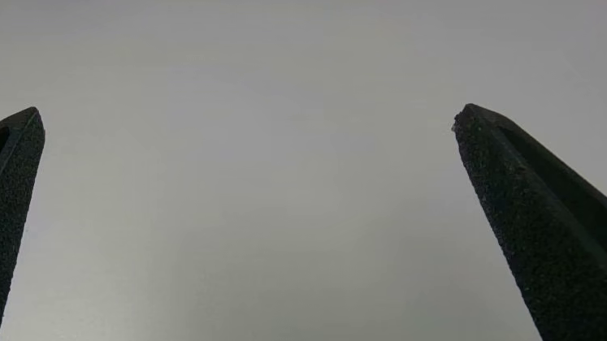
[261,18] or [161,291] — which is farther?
[261,18]

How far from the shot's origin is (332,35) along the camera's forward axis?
375 millimetres

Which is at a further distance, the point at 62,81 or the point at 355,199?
the point at 62,81

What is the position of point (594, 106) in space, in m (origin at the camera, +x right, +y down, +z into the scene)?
(0.168, -0.039, 0.338)

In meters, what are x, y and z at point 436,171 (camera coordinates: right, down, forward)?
(0.068, 0.000, 0.293)

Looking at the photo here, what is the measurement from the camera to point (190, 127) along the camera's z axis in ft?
0.993

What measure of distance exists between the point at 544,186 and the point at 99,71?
0.302 m

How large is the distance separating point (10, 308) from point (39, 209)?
0.180ft

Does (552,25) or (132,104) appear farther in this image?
(552,25)

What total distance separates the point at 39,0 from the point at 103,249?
0.842 feet

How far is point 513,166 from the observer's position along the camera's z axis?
107 millimetres

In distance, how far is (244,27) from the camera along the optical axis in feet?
1.233

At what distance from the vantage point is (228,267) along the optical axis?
0.243 metres

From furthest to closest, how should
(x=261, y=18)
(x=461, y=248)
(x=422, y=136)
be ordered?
(x=261, y=18) > (x=422, y=136) > (x=461, y=248)

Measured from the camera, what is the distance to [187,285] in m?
0.235

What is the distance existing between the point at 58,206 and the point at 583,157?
281 mm

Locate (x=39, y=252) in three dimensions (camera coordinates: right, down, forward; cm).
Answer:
(-12.7, 4.0, 23.8)

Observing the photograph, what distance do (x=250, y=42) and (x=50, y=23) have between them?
0.156m

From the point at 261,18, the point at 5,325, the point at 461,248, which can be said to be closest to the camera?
the point at 5,325

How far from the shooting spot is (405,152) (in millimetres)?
302

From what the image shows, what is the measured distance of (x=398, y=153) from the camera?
11.82 inches

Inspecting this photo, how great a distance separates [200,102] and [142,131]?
0.137 feet

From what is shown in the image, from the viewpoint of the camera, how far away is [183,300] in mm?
230
